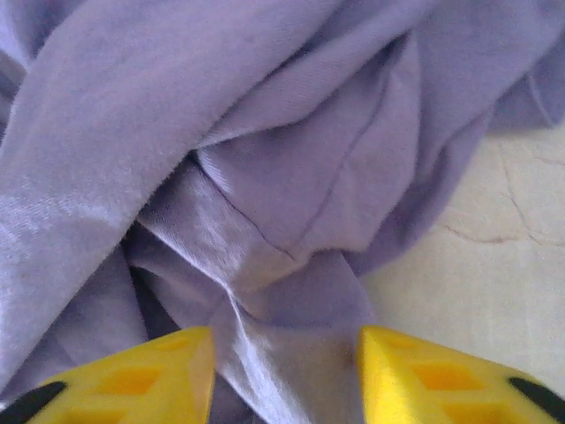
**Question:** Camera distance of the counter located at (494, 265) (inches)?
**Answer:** Looks like 4.9 in.

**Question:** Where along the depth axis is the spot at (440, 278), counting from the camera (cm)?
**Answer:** I'd estimate 13.0 cm.

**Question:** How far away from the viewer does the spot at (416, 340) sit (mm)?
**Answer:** Roughly 79 mm.

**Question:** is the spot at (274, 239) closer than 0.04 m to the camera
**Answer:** No

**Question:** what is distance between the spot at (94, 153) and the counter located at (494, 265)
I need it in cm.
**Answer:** About 13.3 cm.

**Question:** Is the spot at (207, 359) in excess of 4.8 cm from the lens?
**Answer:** Yes

